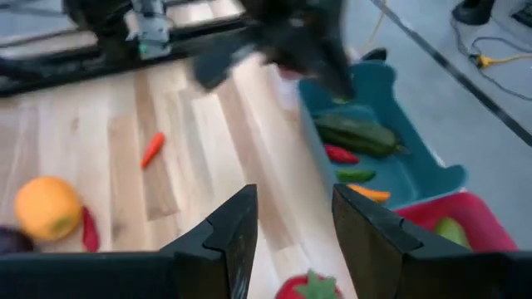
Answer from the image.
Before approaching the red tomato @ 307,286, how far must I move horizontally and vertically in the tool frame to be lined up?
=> right: 2.3 cm; down: 14.3 cm
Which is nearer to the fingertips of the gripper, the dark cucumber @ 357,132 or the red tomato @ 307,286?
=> the red tomato
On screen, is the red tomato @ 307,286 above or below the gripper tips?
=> below
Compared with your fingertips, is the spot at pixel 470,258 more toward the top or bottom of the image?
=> bottom
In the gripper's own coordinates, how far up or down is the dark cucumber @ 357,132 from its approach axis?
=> down: 5.0 cm
